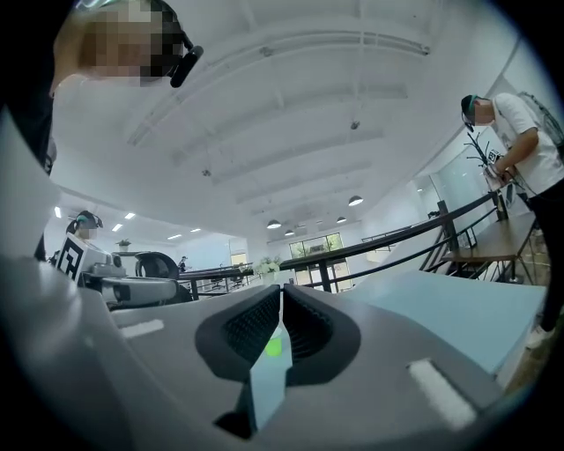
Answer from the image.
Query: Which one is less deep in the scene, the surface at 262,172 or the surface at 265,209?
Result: the surface at 262,172
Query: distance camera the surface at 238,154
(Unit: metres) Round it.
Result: 3.1 m
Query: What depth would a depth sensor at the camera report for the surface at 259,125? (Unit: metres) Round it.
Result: 2.4 m
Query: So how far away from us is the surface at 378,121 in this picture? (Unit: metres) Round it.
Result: 2.5 m
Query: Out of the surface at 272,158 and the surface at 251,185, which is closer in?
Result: the surface at 272,158
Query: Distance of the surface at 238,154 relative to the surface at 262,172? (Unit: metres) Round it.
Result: 1.0 m
